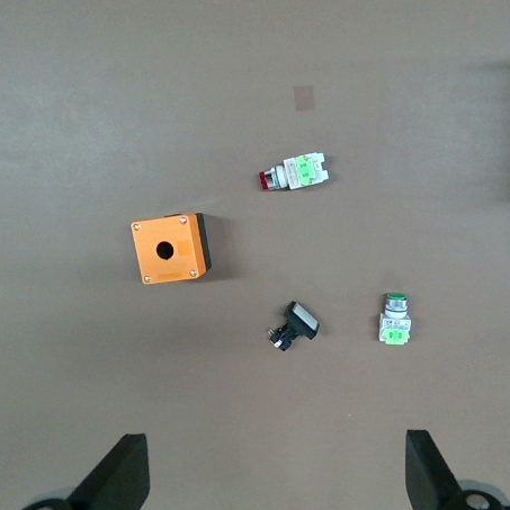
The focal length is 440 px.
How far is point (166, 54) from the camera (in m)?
0.54
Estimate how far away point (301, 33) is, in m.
0.53
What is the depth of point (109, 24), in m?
0.53
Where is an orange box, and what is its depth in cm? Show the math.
Pixel: (172, 247)
Edges: (166, 216), (176, 279)
Size in the image = √((176 − 166)² + (279 − 216)²) = 64 px
True size ≈ 7.7 cm
Distance = focal length × true size / size in the image = 440 × 7.7 / 64 = 52.9 cm
